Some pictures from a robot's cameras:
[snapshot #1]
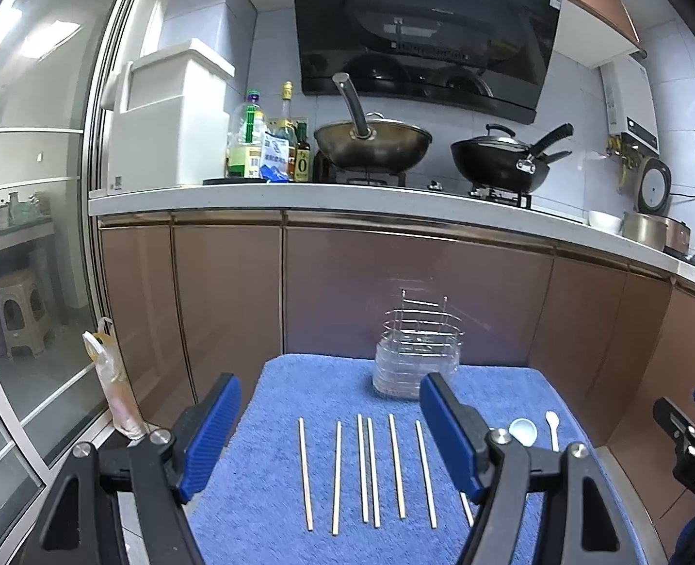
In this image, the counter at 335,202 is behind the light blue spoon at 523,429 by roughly 15.3 cm.
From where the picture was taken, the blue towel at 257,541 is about 21.7 cm away.
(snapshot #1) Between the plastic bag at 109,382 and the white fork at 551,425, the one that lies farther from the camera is the plastic bag.
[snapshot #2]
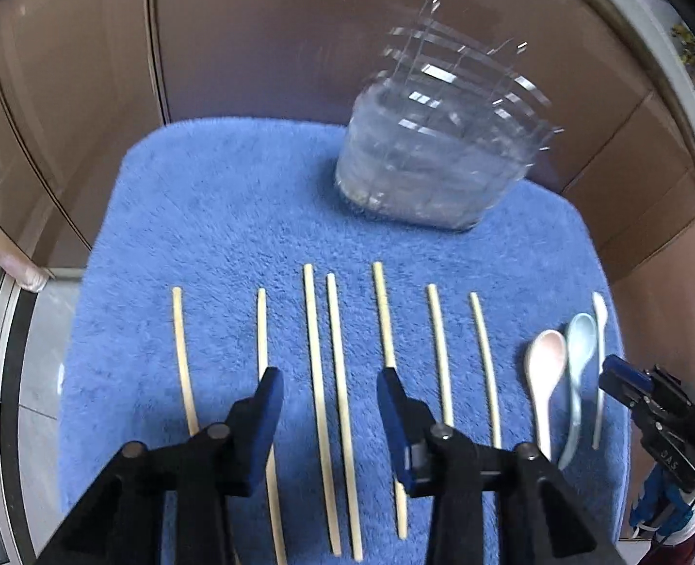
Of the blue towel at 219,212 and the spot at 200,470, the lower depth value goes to the spot at 200,470.
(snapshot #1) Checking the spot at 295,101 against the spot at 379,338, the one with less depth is the spot at 379,338.
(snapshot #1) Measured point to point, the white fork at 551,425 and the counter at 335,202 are 56.6 cm apart.
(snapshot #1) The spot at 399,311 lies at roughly 58.4 cm from the camera.
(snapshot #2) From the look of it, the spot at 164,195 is 20.9 cm from the camera.
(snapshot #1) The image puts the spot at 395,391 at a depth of 48.3 cm.
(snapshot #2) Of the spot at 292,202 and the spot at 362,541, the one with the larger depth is the spot at 292,202.
